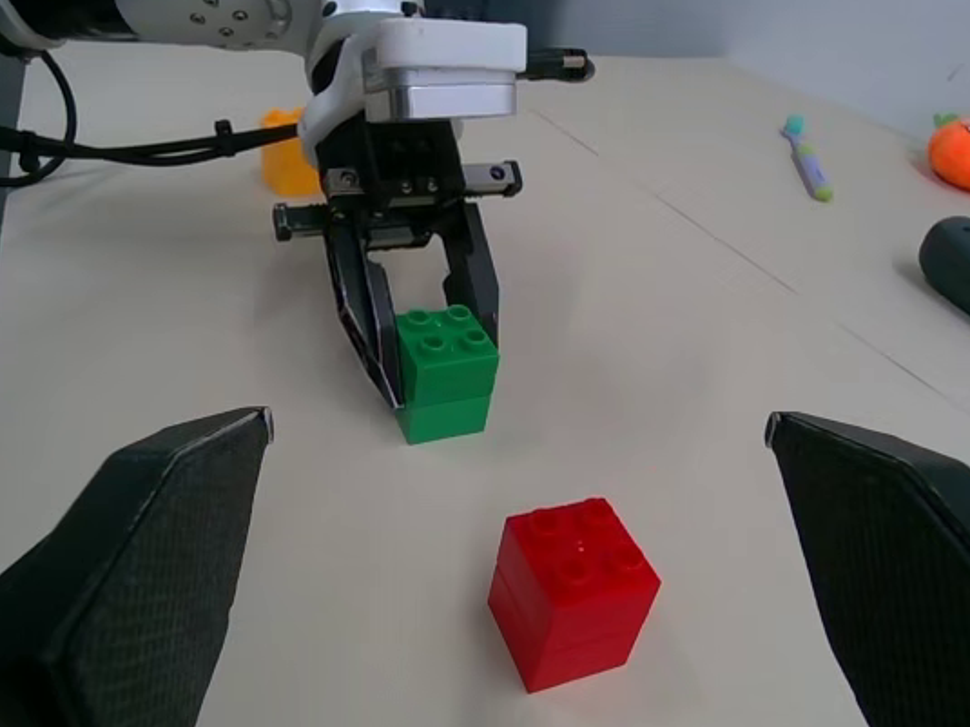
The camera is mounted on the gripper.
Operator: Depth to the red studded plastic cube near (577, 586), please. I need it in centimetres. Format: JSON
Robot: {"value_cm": 17.6}
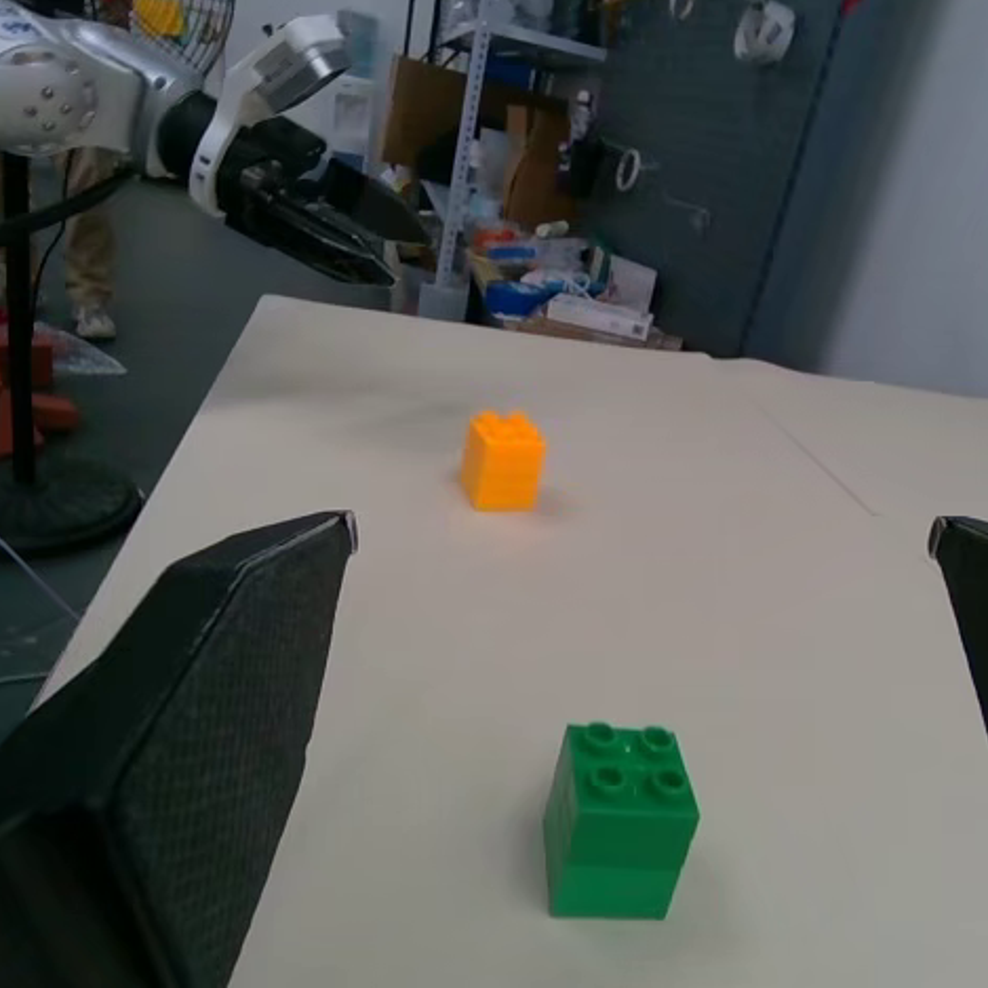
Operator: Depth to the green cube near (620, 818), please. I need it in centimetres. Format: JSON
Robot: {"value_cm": 20.1}
